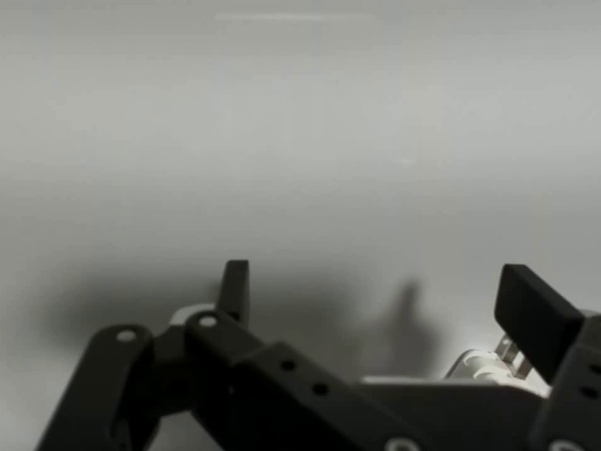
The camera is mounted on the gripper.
Answer this for the image: the surface at (368, 242) closer to the camera than the surface at (183, 52)? Reply YES or NO.
NO.
Say which is more distant from the camera: the surface at (521, 226) or the surface at (235, 348).
surface at (521, 226)
The surface at (565, 115) and the surface at (461, 367): which of them is farther from the lens?
surface at (461, 367)
How far is the surface at (461, 367) away from the surface at (549, 56)? (Unit: cm) Leave out the unit.
16.0
How far into the scene is the surface at (549, 56), counting from the camera? (Unit: cm) Leave out the unit.
20.4
How far is the surface at (521, 226) located from the surface at (565, 115)? (Unit: cm) Leave out the unit.
5.5
